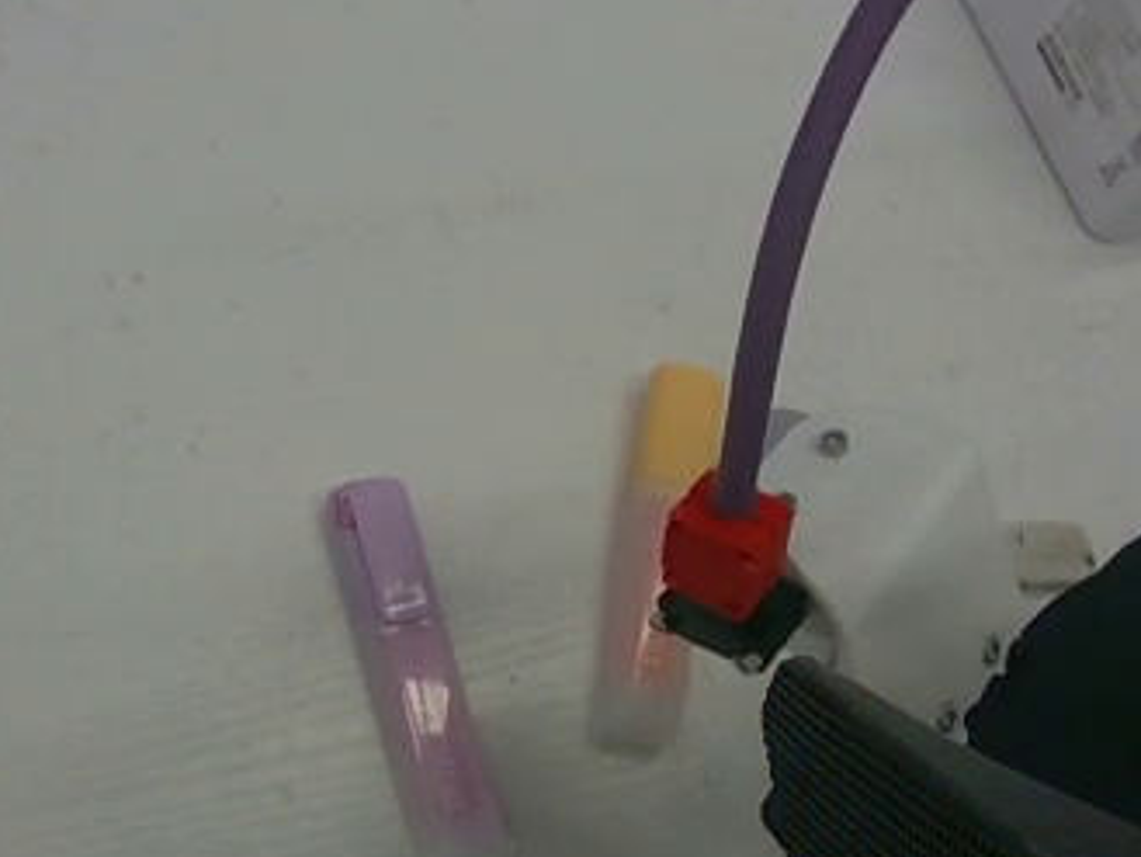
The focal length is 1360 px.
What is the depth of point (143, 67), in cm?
43.6
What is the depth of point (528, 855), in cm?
36.9
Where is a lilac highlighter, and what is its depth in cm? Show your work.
Position in the image: (442, 778)
Endpoints: (371, 702), (460, 675)
Size in pixels = √((460 − 371)² + (702 − 675)²) = 93 px
Real size ≈ 2.6 cm
Depth = focal length × real size ÷ size in pixels = 1360 × 2.6 ÷ 93 = 38.0 cm
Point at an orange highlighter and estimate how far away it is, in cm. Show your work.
Position in the image: (643, 685)
Endpoints: (632, 752), (681, 366)
Size in pixels = √((681 − 632)² + (752 − 366)²) = 389 px
Real size ≈ 11.8 cm
Depth = focal length × real size ÷ size in pixels = 1360 × 11.8 ÷ 389 = 41.3 cm
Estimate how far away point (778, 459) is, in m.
0.257
